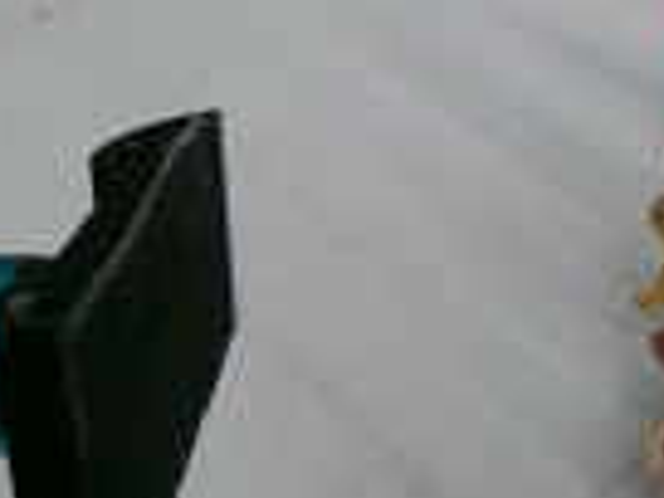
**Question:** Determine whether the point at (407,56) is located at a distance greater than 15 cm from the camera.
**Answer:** Yes

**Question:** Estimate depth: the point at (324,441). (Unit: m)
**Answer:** It's about 0.252 m away.

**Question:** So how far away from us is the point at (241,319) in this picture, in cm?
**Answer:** Estimated at 28.1 cm.

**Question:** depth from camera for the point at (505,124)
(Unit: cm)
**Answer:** It's about 29.6 cm away.

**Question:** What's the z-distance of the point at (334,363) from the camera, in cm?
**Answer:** Looks like 26.4 cm.

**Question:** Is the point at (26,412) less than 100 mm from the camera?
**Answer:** Yes

